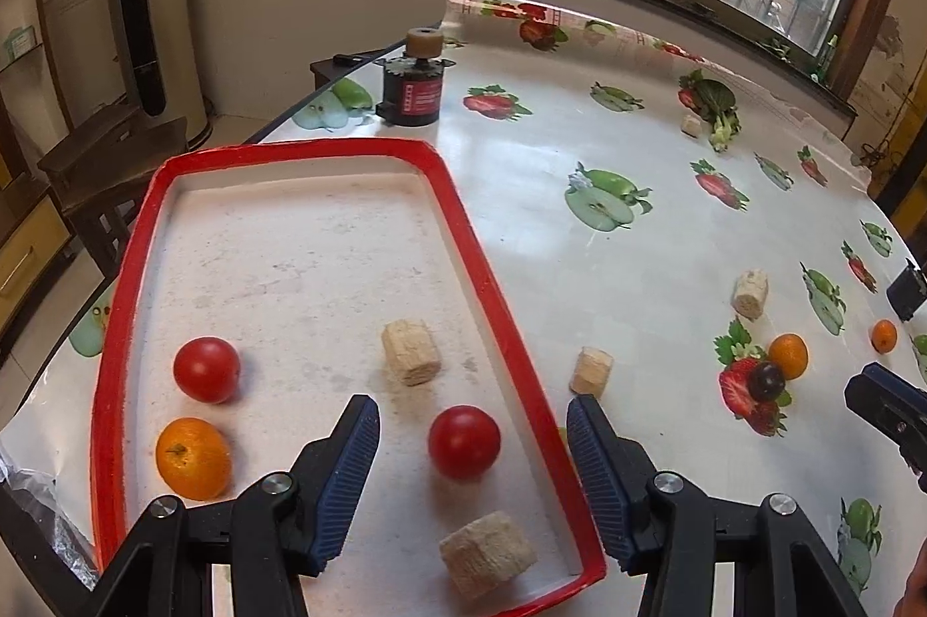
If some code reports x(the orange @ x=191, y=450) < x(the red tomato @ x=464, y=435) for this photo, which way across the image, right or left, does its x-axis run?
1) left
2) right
2) right
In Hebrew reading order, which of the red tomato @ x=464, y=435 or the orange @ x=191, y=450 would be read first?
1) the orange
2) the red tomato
2) the red tomato
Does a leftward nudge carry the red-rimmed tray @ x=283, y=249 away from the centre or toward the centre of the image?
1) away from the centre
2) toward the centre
1) away from the centre
